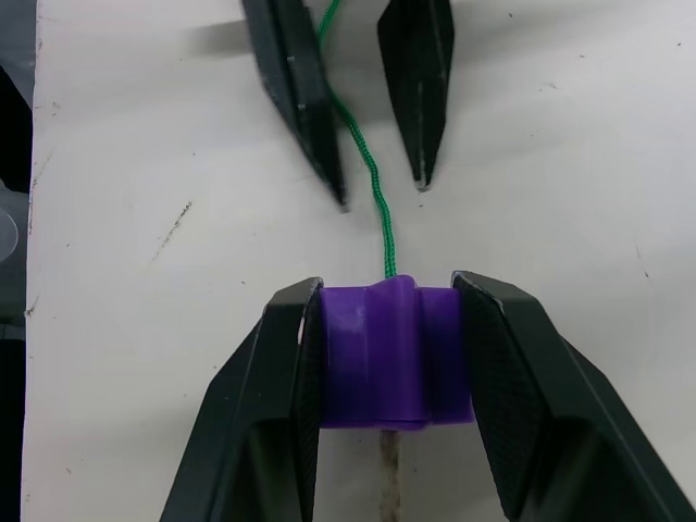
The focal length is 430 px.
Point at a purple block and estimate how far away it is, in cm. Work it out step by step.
Location: (395, 372)
Edge pixels: (396, 276), (397, 429)
Size in pixels = √((397 − 396)² + (429 − 276)²) = 153 px
Physical size ≈ 2.9 cm
Distance from the camera = focal length × physical size / size in pixels = 430 × 2.9 / 153 = 8.2 cm
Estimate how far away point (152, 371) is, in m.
0.109
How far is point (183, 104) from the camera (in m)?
0.139
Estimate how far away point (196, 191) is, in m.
0.127
